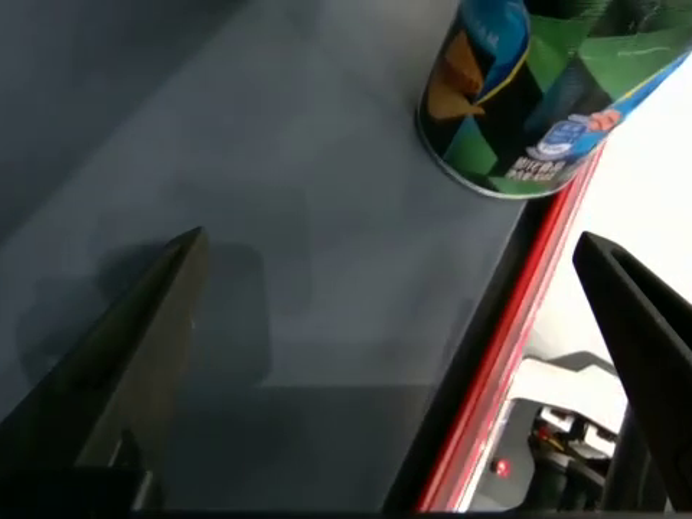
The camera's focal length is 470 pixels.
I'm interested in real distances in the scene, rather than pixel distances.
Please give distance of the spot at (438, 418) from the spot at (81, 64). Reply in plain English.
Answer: I'd say 7.1 inches.
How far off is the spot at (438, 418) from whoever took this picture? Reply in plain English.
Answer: Roughly 5.7 inches from the viewpoint.
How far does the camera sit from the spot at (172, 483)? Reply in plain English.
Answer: It's 5.1 inches away.
